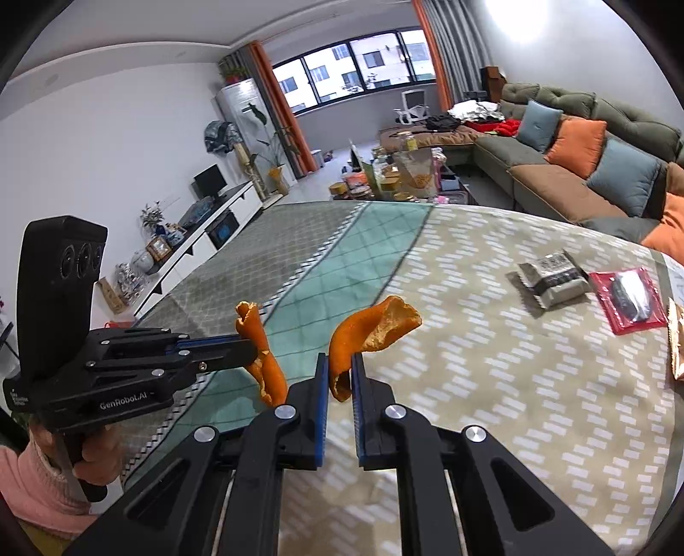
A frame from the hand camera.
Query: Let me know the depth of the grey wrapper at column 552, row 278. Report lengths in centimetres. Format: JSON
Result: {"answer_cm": 14.6}
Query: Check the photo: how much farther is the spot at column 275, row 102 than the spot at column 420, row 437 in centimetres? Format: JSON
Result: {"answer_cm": 267.1}
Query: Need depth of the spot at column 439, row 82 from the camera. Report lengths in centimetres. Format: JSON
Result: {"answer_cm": 228.2}
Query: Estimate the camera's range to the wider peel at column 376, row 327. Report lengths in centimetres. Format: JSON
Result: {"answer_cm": 13.7}
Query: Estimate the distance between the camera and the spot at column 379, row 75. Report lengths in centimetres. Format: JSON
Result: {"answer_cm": 310.5}
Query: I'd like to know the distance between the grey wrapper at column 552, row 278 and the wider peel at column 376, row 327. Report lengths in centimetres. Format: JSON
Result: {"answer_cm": 14.1}
